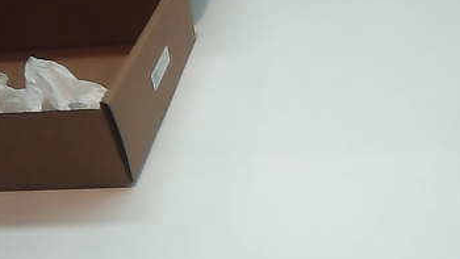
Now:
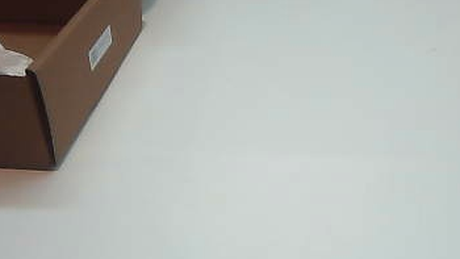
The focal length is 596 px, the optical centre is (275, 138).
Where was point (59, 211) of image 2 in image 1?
[141, 225]
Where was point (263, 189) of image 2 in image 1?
[322, 191]
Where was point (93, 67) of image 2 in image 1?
[156, 88]
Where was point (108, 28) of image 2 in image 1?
[166, 48]
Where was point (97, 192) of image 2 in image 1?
[172, 205]
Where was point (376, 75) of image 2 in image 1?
[422, 65]
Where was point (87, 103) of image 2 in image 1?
[154, 121]
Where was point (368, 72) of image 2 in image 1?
[414, 63]
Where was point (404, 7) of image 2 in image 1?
out of view
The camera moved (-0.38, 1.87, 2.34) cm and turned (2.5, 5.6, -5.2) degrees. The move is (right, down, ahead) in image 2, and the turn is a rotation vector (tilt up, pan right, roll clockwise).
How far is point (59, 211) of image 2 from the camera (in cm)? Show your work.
In image 1: (141, 225)
Lens distortion: small
With the camera's turn undone = (141, 225) rotated by (-2.5, -5.6, 5.2) degrees = (68, 239)
Parallax in y = 239 - 211 = 28 px
Pixels from centre = 239 - 138 = 101 px
Depth = (focal length × move down - pixels from centre × move ahead) / parallax = (596 × 1.87 - 101 × 2.34) / 28 = (1114.52 - 236.34) / 28 = 878.18 / 28 = 31.4 cm
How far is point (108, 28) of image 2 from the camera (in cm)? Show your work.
In image 1: (166, 48)
Lens distortion: small
With the camera's turn undone = (166, 48) rotated by (-2.5, -5.6, 5.2) degrees = (113, 60)
Parallax in y = 60 - 28 = 32 px
Pixels from centre = 60 - 138 = -78 px
Depth = (focal length × move down - pixels from centre × move ahead) / parallax = (596 × 1.87 - (-78) × 2.34) / 32 = (1114.52 - (-182.52)) / 32 = 1297.04 / 32 = 40.5 cm
